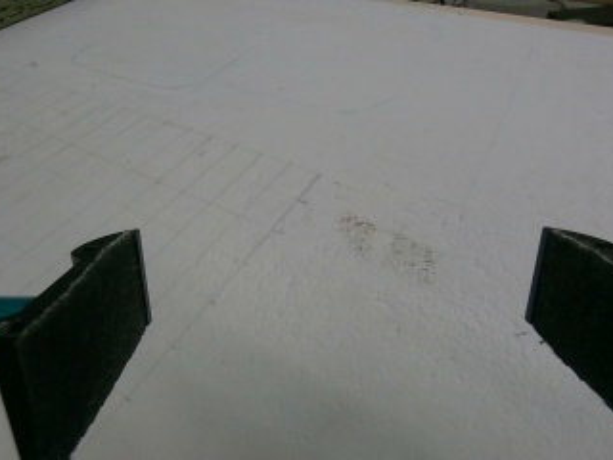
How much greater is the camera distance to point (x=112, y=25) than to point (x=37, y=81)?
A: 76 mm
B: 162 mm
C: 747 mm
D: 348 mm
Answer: A
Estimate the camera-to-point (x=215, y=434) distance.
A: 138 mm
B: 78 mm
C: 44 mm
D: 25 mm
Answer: A
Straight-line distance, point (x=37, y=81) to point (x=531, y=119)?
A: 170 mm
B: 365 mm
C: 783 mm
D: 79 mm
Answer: B
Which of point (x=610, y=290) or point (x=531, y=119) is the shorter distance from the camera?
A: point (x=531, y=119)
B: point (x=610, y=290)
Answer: B
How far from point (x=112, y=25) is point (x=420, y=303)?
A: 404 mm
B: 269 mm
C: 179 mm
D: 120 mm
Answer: A
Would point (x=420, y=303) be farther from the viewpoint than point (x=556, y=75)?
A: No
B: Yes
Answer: A
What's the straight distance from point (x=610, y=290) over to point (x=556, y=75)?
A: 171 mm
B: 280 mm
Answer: B
